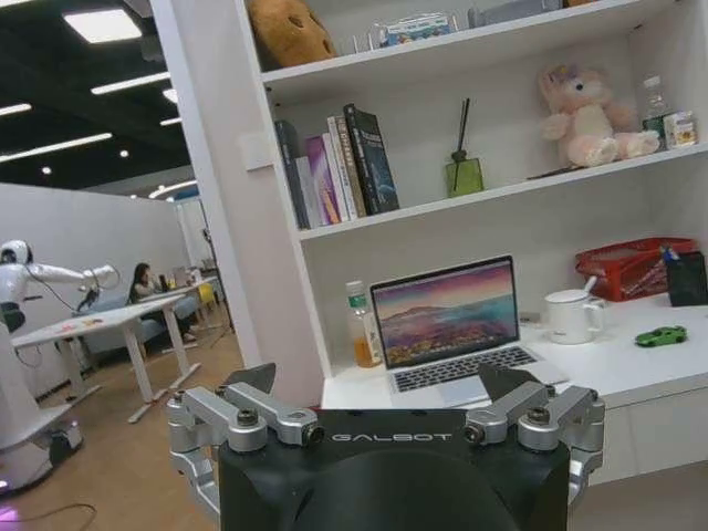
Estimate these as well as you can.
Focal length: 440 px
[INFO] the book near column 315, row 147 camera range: 98.7 cm
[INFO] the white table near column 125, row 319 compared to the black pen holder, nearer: the black pen holder
